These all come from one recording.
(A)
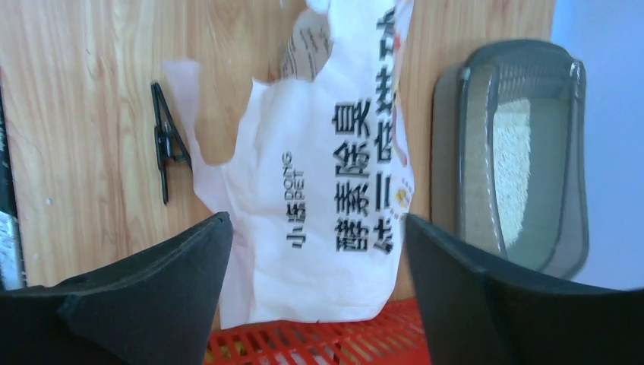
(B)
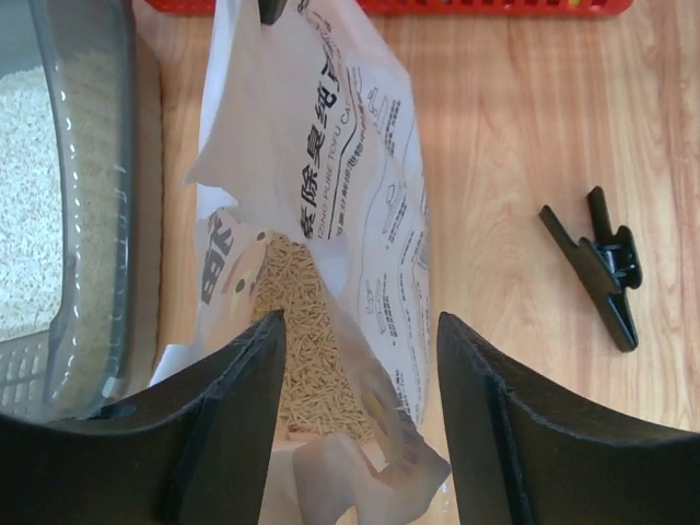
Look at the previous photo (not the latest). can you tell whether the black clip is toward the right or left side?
left

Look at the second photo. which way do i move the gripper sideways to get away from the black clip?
left

